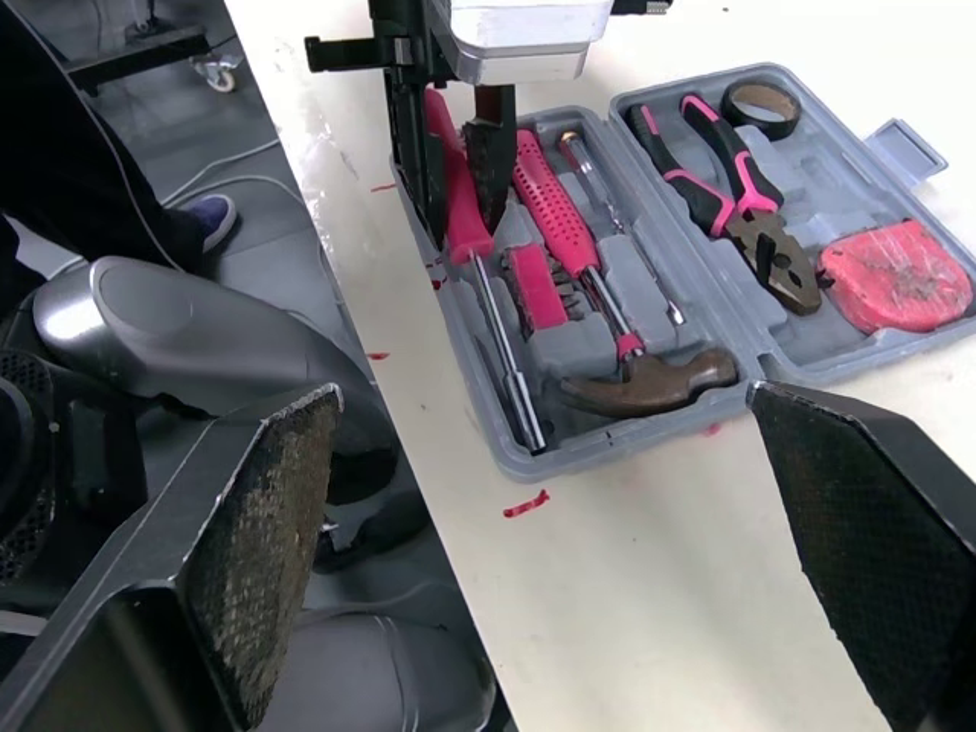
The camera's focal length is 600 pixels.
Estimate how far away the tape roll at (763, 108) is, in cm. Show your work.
Physical span ≈ 4.2 cm
Endpoints: (724, 93), (797, 121)
Span in pixels = √((797 - 724)² + (121 - 93)²) = 78 px
Distance = focal length · physical span / span in pixels = 600 · 4.2 / 78 = 32.3 cm
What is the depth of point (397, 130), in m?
0.262
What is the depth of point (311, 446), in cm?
8.9
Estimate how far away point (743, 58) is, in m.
0.382
